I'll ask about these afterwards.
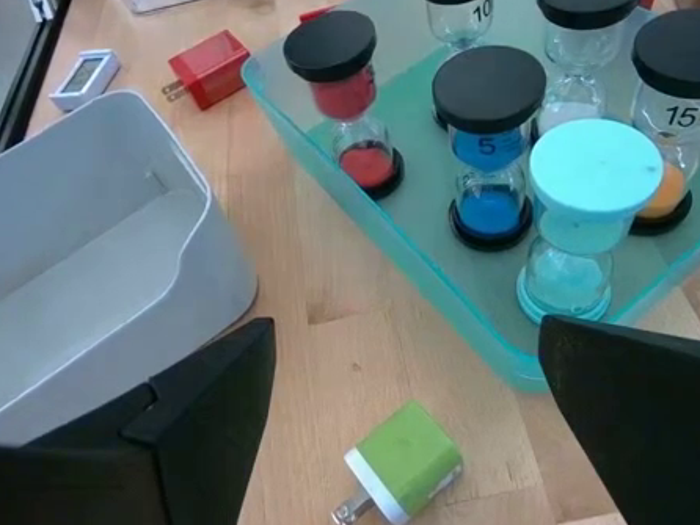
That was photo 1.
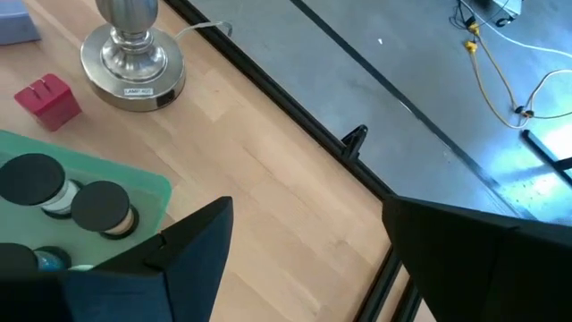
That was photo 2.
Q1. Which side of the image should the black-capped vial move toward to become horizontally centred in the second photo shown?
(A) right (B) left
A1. (A)

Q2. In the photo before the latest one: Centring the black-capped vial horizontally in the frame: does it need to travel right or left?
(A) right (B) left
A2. (B)

